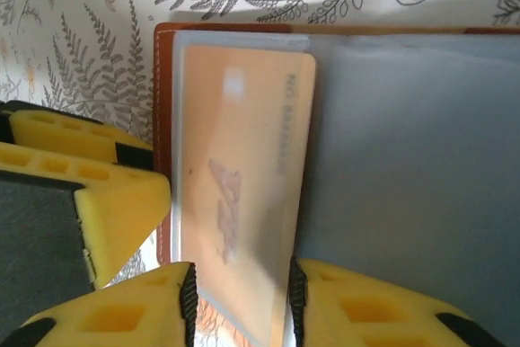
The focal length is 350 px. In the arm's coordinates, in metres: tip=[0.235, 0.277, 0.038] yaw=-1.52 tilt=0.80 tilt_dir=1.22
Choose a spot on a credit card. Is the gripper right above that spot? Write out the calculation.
Credit card: at (245, 161)
Spot straight below the gripper: (269, 260)
Gap right in the image ≈ -0.009 m
Gap up in the image ≈ 0.028 m
Image right, in the arm's axes = (cos(yaw), sin(yaw)) = (cos(-1.52), sin(-1.52)) = (0.051, -0.999)
Image up, in the arm's axes = (-sin(yaw), cos(yaw)) = (0.999, 0.051)
Move = gap right × image right + gap up × image up = -0.009 × (0.051, -0.999) + 0.028 × (0.999, 0.051) = (0.028, 0.010) m
Goal = tip + move = (0.235, 0.277) + (0.028, 0.010) = (0.263, 0.287) m
Length of the move = √(0.028² + 0.010²) = 0.030 m
Lined up (within 0.02 m)? 0.030 ≥ 0.02, so no
